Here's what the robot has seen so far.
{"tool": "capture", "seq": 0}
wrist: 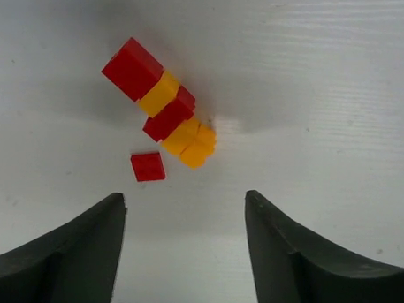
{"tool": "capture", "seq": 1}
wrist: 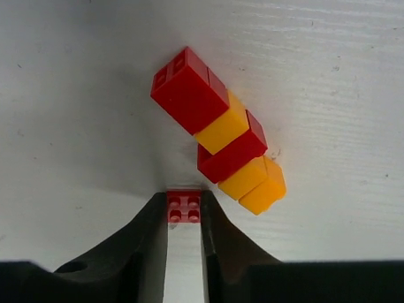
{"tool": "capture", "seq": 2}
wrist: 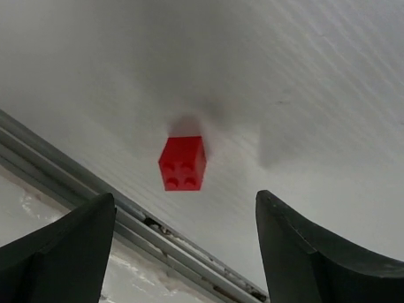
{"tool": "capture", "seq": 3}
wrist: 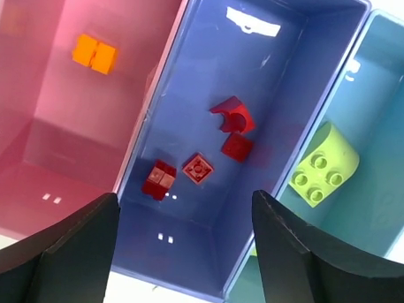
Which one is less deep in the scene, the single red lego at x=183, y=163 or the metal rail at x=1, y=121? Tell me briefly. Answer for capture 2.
Closer: the single red lego
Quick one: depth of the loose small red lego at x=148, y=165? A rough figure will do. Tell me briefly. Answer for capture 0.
It's roughly 0.19 m from the lens.
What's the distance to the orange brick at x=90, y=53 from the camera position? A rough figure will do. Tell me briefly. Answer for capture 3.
Approximately 0.20 m.
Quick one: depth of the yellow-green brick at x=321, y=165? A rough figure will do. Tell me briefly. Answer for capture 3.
It's 0.22 m away.
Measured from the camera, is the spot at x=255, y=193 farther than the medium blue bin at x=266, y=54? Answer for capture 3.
No.
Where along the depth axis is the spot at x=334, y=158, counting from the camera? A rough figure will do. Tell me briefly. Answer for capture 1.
Roughly 0.14 m.
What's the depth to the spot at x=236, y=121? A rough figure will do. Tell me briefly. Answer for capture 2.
It's roughly 0.15 m from the lens.
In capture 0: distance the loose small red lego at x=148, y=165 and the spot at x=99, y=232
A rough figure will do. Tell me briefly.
roughly 0.08 m
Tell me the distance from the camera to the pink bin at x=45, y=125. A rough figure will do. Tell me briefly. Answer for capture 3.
Somewhere near 0.23 m.
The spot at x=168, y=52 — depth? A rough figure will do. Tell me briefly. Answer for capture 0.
It's about 0.16 m away.
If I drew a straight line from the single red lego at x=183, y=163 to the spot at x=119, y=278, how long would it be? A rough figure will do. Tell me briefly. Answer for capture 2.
Best guess: 0.12 m.
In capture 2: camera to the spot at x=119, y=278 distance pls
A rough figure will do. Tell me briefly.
Looks like 0.23 m.
